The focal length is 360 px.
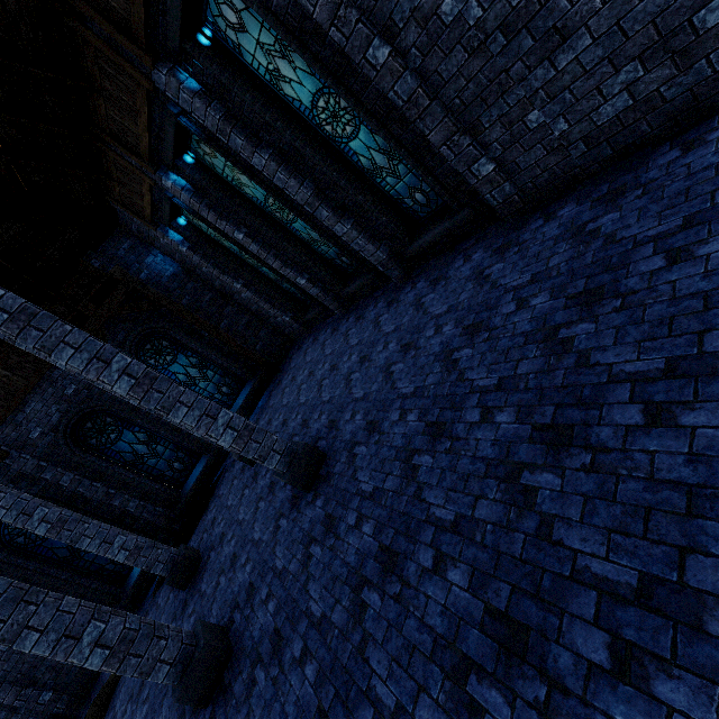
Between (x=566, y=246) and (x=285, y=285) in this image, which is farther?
(x=285, y=285)

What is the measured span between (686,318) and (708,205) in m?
1.20

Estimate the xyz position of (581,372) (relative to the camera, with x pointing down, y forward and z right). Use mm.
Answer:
(113, 3154, 1947)

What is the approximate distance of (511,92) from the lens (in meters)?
4.19

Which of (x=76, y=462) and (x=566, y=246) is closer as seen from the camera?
(x=566, y=246)

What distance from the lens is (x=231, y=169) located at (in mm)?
8023

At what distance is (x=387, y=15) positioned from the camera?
405cm

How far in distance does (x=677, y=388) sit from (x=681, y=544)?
3.38 feet

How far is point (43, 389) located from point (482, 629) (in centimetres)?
1297

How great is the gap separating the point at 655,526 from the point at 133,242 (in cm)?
1470

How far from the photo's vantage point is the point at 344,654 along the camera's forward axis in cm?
355

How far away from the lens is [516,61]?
3924 millimetres

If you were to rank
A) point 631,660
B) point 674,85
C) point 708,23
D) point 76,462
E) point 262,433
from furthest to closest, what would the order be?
point 76,462 > point 262,433 > point 674,85 > point 708,23 > point 631,660

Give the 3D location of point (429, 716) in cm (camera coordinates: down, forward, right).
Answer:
(258, 260, 51)

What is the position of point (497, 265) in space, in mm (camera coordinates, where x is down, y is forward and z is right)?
(-1373, 5262, 2014)

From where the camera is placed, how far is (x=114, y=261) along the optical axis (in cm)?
1188

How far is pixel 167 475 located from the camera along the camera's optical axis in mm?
12141

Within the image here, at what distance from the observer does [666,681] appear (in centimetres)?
180

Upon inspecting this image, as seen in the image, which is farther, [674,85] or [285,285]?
[285,285]

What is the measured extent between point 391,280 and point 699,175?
19.2 feet

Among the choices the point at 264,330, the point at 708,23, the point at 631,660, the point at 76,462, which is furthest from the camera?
the point at 264,330

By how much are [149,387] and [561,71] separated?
6399 millimetres

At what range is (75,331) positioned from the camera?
4895mm
